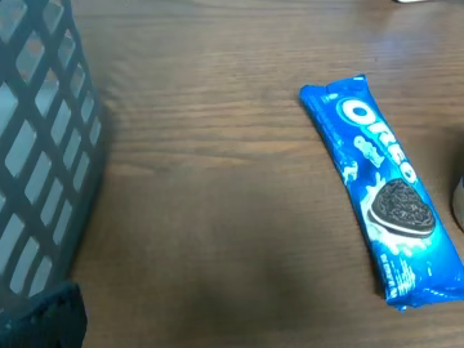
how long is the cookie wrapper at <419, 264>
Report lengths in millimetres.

about 182 millimetres

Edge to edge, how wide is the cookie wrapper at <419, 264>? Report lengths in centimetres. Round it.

about 5 centimetres

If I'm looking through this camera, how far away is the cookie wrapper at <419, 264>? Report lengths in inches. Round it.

about 10 inches

